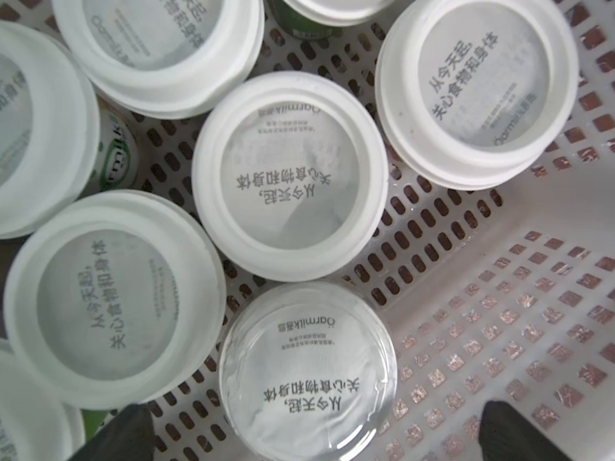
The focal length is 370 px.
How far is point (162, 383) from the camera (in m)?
0.13
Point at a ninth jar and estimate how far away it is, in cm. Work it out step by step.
Location: (305, 375)
Endpoints: (219, 381), (397, 371)
Span in pixels = √((397 - 219)² + (381 - 371)²) = 178 px
Actual span ≈ 7.2 cm
Depth = focal length · actual span / span in pixels = 370 · 7.2 / 178 = 15.0 cm
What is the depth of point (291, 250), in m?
0.13
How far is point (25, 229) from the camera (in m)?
0.13
